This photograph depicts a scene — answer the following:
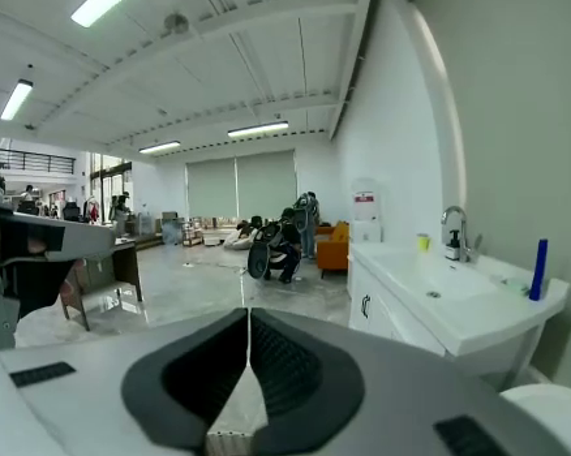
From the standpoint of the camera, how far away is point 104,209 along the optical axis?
13.572 ft

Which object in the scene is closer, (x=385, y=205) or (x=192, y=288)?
(x=385, y=205)

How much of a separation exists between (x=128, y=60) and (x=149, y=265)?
3.419 metres

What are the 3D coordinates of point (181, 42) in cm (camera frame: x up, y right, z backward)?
(174.0, -88.7, -122.0)

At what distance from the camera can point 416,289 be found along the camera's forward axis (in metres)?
0.608

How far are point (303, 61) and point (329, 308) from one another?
2920 mm

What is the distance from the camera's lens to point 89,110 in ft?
6.317

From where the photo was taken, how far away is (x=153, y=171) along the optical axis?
4660 mm

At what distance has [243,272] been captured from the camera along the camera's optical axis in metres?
3.070

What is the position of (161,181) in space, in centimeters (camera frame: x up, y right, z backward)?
(128.4, -345.4, -472.3)

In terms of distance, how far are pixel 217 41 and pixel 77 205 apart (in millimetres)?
5910

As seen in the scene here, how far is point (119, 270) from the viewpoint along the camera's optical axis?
1.825m

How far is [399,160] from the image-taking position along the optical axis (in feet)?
5.027

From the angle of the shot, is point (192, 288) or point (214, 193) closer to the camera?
point (192, 288)

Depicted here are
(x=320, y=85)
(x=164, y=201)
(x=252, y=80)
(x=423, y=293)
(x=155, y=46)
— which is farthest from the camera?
(x=164, y=201)

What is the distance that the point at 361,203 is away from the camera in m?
2.080

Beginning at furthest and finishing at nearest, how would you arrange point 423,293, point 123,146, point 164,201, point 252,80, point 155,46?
point 164,201, point 123,146, point 252,80, point 155,46, point 423,293

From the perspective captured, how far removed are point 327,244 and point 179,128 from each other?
11.610 feet

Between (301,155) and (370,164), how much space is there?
265.1cm

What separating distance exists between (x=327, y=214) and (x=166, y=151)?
14.727ft

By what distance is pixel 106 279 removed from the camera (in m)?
1.701

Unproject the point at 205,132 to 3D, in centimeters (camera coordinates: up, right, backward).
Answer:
(212.3, -171.5, -380.1)
